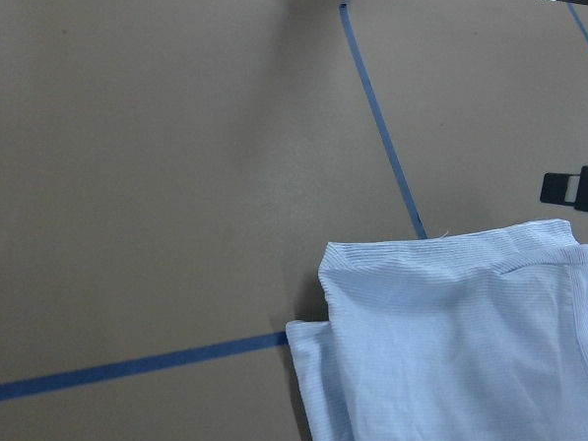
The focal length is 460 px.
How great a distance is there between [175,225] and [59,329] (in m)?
0.104

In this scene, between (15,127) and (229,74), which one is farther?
(229,74)

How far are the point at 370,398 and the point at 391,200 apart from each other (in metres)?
0.177

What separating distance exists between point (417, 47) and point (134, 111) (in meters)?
0.326

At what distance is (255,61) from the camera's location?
1.441 ft

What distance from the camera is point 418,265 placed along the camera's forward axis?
1.244 ft

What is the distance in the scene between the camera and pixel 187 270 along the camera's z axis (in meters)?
0.335

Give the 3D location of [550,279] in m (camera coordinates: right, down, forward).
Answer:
(0.242, 0.055, 0.429)

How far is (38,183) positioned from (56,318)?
0.324 ft

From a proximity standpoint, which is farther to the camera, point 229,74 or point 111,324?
point 229,74

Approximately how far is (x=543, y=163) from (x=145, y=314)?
1.464 ft

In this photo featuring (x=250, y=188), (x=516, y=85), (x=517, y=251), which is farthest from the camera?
(x=516, y=85)

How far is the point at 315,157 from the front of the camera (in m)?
0.414

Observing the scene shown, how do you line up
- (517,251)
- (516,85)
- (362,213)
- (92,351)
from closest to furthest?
(92,351), (362,213), (517,251), (516,85)

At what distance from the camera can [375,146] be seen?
1.452 ft

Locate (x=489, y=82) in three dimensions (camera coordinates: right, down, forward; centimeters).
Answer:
(22.9, -16.3, 54.0)

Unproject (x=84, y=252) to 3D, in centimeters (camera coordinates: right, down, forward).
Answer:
(-14.5, 2.2, 31.8)

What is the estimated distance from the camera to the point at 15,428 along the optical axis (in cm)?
26.5

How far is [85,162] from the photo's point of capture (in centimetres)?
34.4

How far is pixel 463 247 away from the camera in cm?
39.1

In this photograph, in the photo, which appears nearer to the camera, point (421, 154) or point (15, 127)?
point (15, 127)

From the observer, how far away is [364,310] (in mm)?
359

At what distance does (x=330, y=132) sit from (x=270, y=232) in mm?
124
